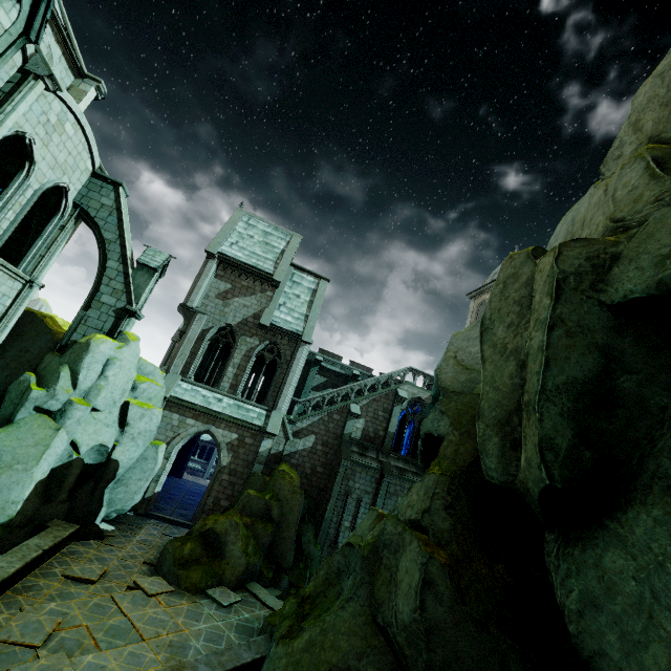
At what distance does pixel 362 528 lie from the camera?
10.1m

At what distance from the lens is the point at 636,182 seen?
20.0ft

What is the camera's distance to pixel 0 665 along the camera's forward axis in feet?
23.9

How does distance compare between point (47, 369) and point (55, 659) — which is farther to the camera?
point (47, 369)

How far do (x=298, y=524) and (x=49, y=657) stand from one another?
11.9 m

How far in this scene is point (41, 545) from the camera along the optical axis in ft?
35.6

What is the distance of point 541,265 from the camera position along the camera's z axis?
6.62 metres

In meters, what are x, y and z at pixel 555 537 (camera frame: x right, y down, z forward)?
(3.42, 3.15, 5.23)

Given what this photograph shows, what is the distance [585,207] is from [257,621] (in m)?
16.4

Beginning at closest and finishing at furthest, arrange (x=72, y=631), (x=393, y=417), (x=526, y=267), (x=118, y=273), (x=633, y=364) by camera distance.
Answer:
1. (x=633, y=364)
2. (x=526, y=267)
3. (x=72, y=631)
4. (x=118, y=273)
5. (x=393, y=417)

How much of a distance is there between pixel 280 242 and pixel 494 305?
2102 cm

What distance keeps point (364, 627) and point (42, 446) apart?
41.2 ft

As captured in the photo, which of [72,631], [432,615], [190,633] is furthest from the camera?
[190,633]

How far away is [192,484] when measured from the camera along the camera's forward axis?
28047mm

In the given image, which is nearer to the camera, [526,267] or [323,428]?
[526,267]

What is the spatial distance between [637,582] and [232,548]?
14.1m

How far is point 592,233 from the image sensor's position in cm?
692

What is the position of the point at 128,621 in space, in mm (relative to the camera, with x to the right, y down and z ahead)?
(-6061, 8363, 9820)

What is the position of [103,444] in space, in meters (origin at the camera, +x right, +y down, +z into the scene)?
(-10.13, 4.74, 14.64)

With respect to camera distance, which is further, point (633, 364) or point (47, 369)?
point (47, 369)

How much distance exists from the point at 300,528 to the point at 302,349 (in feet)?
35.4

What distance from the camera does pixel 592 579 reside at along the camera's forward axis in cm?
467

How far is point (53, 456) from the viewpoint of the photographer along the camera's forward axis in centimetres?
1261
